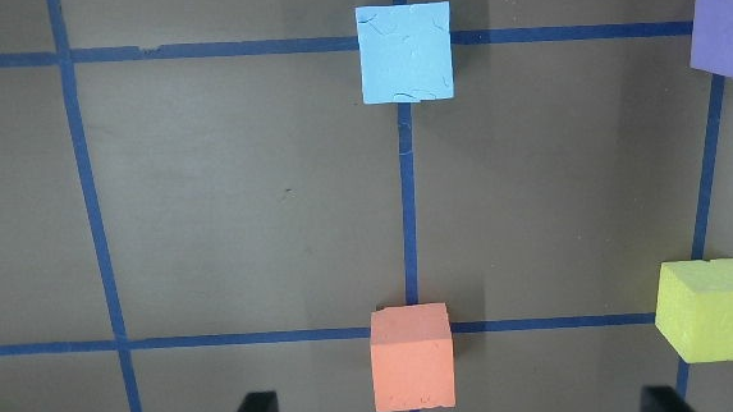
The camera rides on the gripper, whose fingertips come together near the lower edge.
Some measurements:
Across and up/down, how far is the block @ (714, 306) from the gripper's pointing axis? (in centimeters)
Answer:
right 20.9 cm and down 5.9 cm
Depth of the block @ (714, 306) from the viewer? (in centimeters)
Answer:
~43.6 cm
